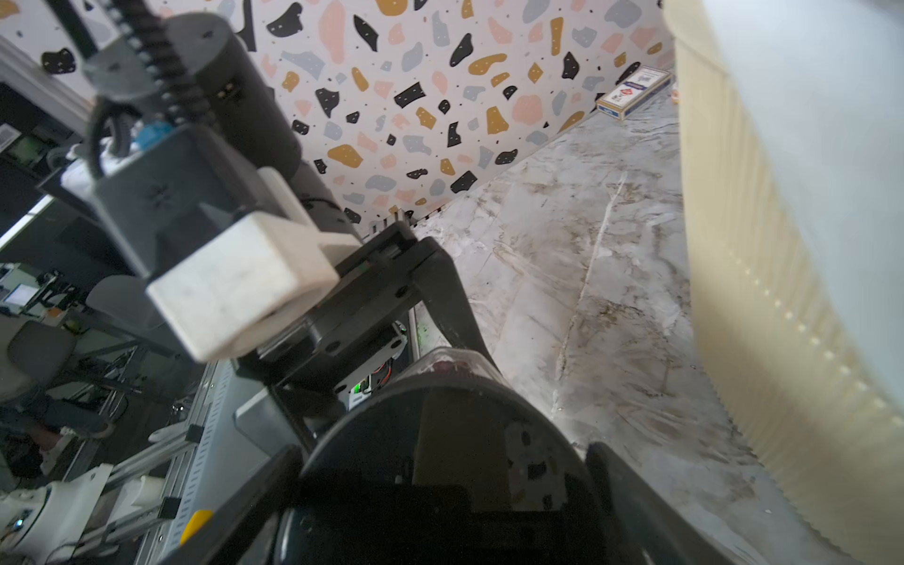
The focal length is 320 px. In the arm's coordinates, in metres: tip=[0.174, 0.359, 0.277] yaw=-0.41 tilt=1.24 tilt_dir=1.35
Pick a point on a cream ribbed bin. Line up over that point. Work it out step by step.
Cream ribbed bin: at (820, 426)
Going straight down, the gripper lands at: (447, 461)
Offset right in the image ~ 0.126 m
Offset up in the image ~ 0.023 m
Image right, in the arm's axes = (cos(yaw), sin(yaw)) = (cos(-0.41), sin(-0.41)) = (0.917, -0.399)
Image up, in the arm's axes = (-sin(yaw), cos(yaw)) = (0.399, 0.917)
Move = offset right * image right + offset up * image up = 0.126 * (0.917, -0.399) + 0.023 * (0.399, 0.917) = (0.125, -0.029) m
Goal = tip + move = (0.174, 0.359) + (0.125, -0.029) = (0.299, 0.330) m
Length of the move = sqrt(0.125**2 + (-0.029)**2) = 0.128 m
Lined up to begin with (within 0.02 m)? 0.128 >= 0.02, so no
